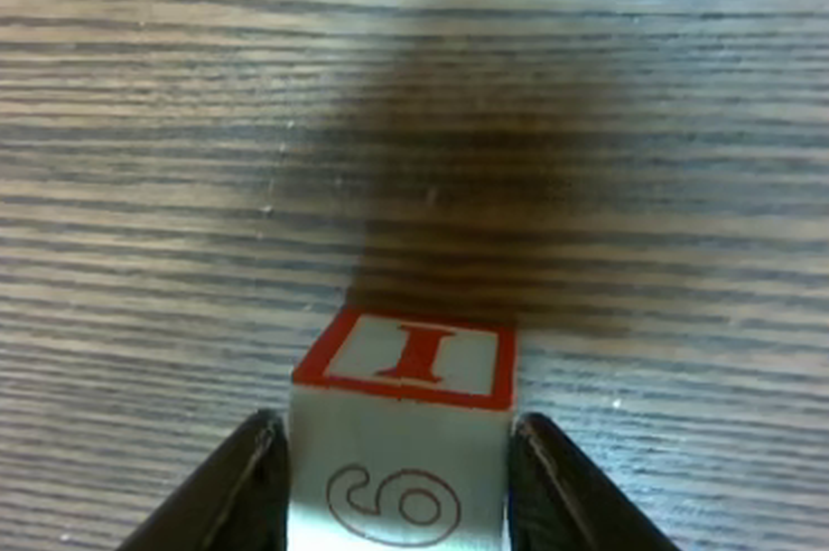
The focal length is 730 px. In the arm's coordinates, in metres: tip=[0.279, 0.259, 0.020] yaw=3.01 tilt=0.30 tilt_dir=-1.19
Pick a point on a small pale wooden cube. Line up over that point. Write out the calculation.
Small pale wooden cube: pixel (406, 352)
Spot straight below the gripper: (393, 452)
Offset right in the picture ~ 0.000 m
Offset up in the picture ~ 0.009 m
Picture right, in the arm's axes = (cos(yaw), sin(yaw)) = (cos(3.01), sin(3.01)) = (-0.991, 0.131)
Picture up, in the arm's axes = (-sin(yaw), cos(yaw)) = (-0.131, -0.991)
Move = offset right * picture right + offset up * picture up = 0.000 * (-0.991, 0.131) + 0.009 * (-0.131, -0.991) = (-0.001, -0.009) m
Target = tip + move = (0.279, 0.259) + (-0.001, -0.009) = (0.278, 0.250) m
Distance to move = sqrt((-0.001)**2 + (-0.009)**2) = 0.009 m
Lined up before moving (within 0.02 m)? 0.009 < 0.02, so yes
